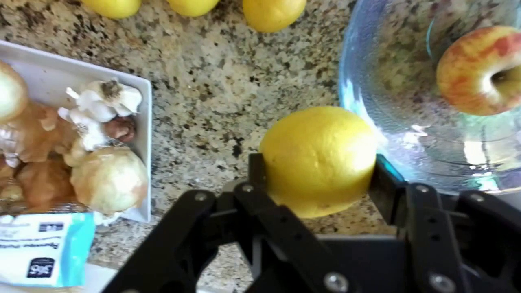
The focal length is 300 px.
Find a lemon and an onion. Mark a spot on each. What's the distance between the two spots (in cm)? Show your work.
Lemon: pixel (317, 149), depth ≈ 14.0 cm
Onion: pixel (109, 180), depth ≈ 37.1 cm
Offset across the image ≈ 22.0 cm
Depth offset = 37.1 - 14.0 = 23.1 cm
Distance = sqrt(offset across the image^2 + depth offset^2) = sqrt(22.0^2 + 23.1^2) = 31.9 cm
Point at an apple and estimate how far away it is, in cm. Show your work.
Location: (478, 70)
Edges: (478, 29), (478, 115)
Size in pixels = 115 - 29 = 86 px
True size ≈ 8.0 cm
Depth = focal length * true size / size in pixels = 300 * 8.0 / 86 = 27.9 cm
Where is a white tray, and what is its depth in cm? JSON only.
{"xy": [51, 72], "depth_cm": 36.9}
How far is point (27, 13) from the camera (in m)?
0.34
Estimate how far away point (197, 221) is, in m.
0.10
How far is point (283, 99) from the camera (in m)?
0.38
